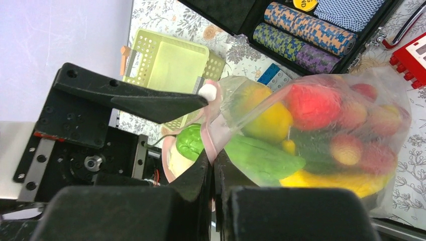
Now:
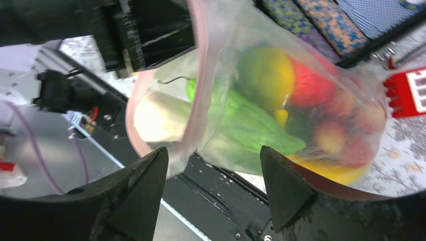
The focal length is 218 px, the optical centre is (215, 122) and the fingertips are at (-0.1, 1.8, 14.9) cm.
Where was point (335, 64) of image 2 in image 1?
[334, 74]
